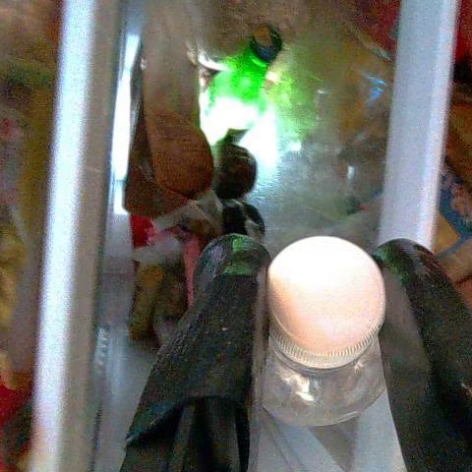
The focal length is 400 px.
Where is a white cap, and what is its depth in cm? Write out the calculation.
Pixel: (324, 284)
Edge pixels: (323, 236), (330, 366)
Span in pixels = sqrt((330 - 323)**2 + (366 - 236)**2) = 130 px
Actual span ~ 2.8 cm
Distance from the camera = focal length * actual span / span in pixels = 400 * 2.8 / 130 = 8.6 cm
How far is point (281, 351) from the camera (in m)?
0.09
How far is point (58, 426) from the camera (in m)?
0.15
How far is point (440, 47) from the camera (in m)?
0.21
